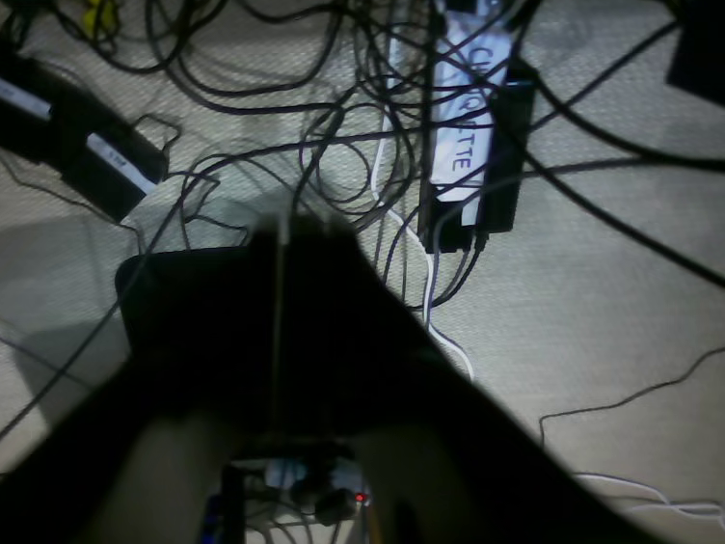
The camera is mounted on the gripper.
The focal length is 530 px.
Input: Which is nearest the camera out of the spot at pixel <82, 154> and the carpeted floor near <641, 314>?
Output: spot at pixel <82, 154>
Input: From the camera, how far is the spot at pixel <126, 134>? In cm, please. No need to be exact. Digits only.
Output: 59
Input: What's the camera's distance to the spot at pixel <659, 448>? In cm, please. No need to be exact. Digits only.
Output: 95
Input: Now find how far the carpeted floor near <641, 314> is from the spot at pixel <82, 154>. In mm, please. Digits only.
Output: 787
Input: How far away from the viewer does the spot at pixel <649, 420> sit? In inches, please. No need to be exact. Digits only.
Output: 36
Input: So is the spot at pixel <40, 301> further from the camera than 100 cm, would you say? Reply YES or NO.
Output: NO
